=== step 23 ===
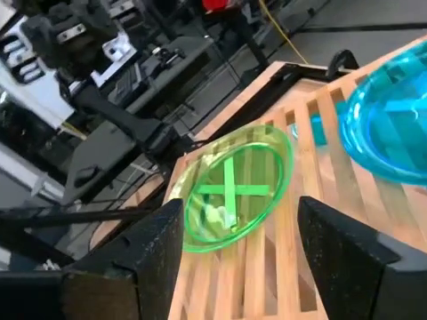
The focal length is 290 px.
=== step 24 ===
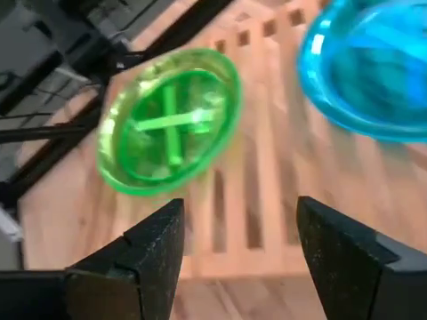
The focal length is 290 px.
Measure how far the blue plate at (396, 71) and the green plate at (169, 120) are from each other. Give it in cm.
19.3

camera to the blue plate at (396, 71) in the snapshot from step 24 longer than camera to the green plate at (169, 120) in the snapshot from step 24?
no

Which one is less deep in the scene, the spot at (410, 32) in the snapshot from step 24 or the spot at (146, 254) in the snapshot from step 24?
spot at (146, 254) in the snapshot from step 24

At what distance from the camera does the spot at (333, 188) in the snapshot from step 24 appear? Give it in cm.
18.8

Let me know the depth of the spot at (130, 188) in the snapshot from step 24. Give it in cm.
24.8

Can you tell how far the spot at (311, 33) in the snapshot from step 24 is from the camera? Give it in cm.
23.0

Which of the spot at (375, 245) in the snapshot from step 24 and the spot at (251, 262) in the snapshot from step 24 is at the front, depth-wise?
spot at (375, 245) in the snapshot from step 24

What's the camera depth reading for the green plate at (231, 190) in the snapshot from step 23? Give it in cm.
30.3

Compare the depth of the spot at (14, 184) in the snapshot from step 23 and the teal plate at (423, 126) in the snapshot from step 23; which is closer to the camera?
teal plate at (423, 126) in the snapshot from step 23

